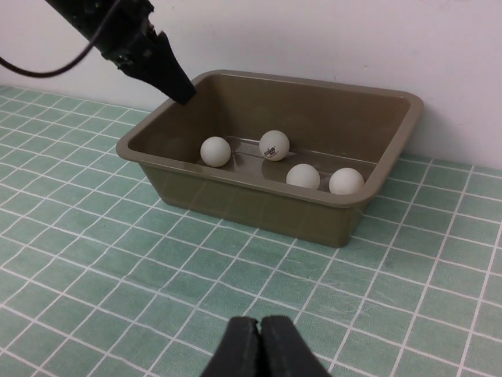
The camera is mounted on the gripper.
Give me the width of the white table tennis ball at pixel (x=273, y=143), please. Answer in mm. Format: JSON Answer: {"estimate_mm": 40}
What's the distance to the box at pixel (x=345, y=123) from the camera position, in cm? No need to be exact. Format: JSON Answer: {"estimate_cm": 68}
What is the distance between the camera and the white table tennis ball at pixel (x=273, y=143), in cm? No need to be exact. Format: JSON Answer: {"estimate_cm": 69}
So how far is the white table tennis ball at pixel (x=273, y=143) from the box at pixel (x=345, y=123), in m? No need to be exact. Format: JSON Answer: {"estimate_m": 0.10}
